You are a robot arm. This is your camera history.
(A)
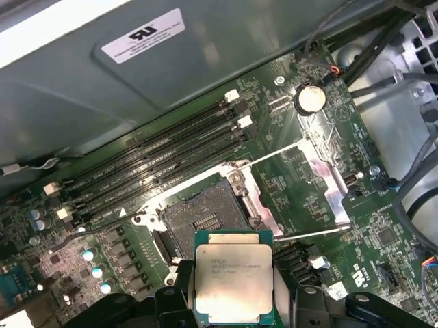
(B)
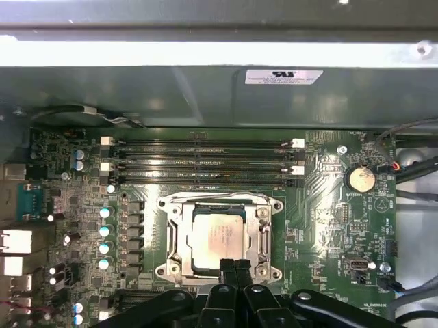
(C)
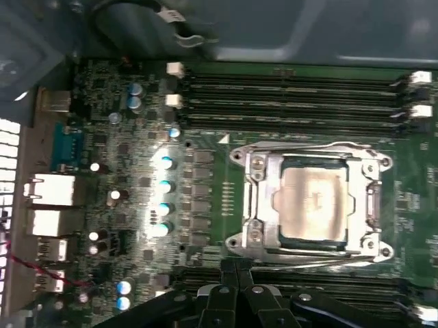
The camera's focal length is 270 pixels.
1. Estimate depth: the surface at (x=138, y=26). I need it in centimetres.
14.7cm
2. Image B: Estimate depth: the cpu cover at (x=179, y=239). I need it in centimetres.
21.5cm
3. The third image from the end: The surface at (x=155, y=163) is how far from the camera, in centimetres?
20.8cm
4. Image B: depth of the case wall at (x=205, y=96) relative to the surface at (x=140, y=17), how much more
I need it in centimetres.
6.8cm
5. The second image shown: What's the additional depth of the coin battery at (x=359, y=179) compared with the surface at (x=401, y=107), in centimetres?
5.9cm
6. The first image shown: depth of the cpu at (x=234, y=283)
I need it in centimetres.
14.9cm
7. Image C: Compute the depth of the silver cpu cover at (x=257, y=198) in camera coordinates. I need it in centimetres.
16.6cm
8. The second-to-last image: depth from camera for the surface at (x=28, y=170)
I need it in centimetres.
20.5cm
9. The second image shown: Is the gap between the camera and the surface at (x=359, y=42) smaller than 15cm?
Yep
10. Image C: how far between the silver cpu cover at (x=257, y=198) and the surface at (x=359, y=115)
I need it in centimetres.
8.5cm
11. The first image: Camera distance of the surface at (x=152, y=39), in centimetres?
10.2cm
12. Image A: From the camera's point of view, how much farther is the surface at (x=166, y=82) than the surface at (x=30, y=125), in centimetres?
3.1cm
